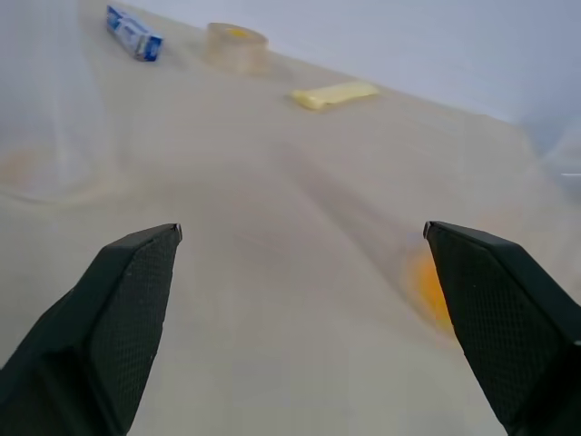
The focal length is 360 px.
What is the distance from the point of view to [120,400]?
0.064 metres

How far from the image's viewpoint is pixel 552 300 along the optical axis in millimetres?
62

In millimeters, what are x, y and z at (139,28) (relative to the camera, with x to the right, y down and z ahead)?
(-202, -261, 498)

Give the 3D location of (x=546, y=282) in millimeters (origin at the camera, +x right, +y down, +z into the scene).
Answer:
(48, 12, 66)

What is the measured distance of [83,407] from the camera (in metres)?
0.059

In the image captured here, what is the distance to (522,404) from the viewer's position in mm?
64

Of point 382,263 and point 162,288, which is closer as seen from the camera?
point 162,288

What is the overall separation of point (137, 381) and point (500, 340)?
0.235 ft

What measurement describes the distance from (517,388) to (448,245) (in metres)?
0.035

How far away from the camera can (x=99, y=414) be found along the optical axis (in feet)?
0.198

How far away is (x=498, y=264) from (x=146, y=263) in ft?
0.238

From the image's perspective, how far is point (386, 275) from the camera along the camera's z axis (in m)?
0.269

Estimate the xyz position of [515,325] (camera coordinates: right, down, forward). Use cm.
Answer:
(4.2, 2.0, 6.6)

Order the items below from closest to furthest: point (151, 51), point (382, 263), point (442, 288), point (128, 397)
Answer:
point (128, 397), point (442, 288), point (382, 263), point (151, 51)

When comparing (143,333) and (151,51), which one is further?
(151,51)

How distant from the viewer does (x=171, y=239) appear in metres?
0.096

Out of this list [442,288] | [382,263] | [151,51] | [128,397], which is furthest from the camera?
[151,51]

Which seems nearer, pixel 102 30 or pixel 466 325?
pixel 466 325

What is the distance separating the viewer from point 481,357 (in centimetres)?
7.5

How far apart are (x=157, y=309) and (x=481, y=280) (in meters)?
0.072

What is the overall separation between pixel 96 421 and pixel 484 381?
0.245 ft

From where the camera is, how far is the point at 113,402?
6.2 cm

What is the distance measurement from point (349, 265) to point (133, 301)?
0.699ft
